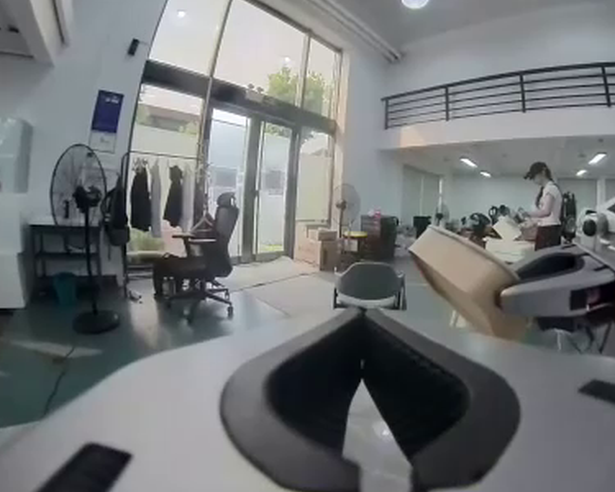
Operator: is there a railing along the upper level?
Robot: yes, there is
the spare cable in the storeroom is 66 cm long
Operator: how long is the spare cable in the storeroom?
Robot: the spare cable is 66 cm long.
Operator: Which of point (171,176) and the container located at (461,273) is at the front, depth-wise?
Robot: container located at (461,273)
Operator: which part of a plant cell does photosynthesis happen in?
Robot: the chloroplast
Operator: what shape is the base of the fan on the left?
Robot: it's round, like a flat disc.
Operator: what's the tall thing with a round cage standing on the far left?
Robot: it's a standing fan.
